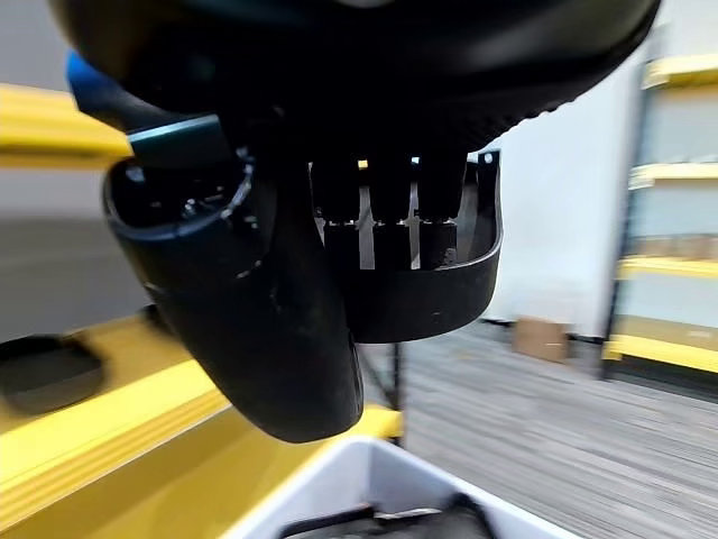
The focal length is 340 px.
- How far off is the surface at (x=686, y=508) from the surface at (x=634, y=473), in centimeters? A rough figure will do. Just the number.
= 16
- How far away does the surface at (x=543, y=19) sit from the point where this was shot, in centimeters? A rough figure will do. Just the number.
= 4
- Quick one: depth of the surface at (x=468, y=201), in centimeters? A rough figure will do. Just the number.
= 10
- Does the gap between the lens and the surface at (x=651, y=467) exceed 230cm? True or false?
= false
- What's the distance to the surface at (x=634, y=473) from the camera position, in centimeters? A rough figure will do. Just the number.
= 111
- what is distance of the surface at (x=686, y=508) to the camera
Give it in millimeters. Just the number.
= 952
